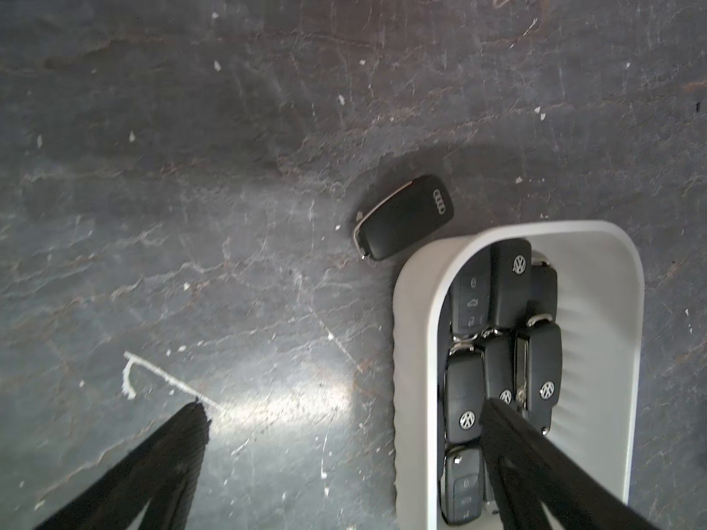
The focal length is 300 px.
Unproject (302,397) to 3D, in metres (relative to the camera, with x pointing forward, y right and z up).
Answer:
(0.199, -0.034, -0.082)

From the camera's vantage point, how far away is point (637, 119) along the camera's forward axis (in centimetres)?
27.4

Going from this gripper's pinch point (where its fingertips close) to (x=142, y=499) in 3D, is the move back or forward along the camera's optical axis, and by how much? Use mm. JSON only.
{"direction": "back", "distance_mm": 30}

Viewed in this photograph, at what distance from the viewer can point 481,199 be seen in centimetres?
22.7

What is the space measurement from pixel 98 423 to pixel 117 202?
114 millimetres

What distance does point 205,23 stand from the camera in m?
0.15

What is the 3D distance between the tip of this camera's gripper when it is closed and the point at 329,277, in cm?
10.6

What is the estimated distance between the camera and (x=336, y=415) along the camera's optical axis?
209 millimetres

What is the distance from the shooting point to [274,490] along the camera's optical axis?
0.20 m

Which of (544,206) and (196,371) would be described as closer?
(196,371)

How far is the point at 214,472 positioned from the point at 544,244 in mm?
270

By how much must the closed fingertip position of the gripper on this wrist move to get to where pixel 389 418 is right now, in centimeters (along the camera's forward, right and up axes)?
(12.7, 2.9, -5.8)

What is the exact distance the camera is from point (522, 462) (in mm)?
77

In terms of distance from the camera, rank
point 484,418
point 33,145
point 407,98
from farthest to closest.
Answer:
point 407,98 → point 33,145 → point 484,418

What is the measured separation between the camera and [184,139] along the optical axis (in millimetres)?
157

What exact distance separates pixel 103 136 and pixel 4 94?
0.04 metres

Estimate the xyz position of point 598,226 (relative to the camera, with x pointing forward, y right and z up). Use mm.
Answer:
(177, 143, 21)

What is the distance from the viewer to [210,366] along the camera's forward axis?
0.18 meters

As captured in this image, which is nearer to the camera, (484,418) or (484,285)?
(484,418)

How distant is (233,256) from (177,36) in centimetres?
11.3

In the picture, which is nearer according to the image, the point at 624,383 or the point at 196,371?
the point at 196,371

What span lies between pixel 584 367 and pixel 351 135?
23.7 cm

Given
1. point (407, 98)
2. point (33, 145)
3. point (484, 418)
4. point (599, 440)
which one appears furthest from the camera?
point (599, 440)

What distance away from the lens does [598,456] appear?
0.23 meters

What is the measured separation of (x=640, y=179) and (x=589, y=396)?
0.20m

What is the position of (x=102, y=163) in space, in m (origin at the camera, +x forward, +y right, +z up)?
(0.146, -0.129, 0.049)

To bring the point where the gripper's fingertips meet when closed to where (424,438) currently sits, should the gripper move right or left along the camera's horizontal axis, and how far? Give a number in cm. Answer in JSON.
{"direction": "right", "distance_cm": 3.9}
